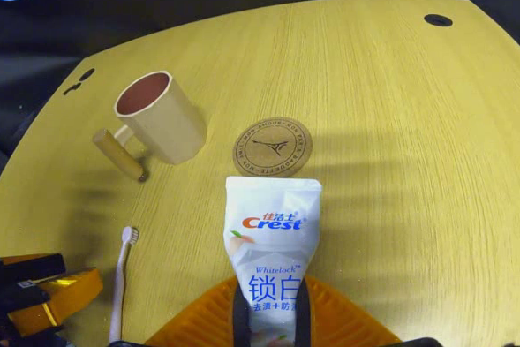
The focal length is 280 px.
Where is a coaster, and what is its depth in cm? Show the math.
Pixel: (276, 143)
Edge pixels: (235, 146), (311, 146)
Size in pixels = 311 - 235 = 76 px
Real size ~ 8.8 cm
Depth = focal length * real size / size in pixels = 280 * 8.8 / 76 = 32.4 cm
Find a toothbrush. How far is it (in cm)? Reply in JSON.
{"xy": [127, 231], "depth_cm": 28.7}
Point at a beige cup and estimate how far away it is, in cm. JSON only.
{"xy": [158, 115], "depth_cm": 28.3}
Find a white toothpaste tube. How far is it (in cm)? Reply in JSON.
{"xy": [272, 216], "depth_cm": 14.0}
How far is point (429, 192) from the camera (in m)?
0.231
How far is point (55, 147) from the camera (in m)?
0.486
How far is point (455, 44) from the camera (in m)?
0.345
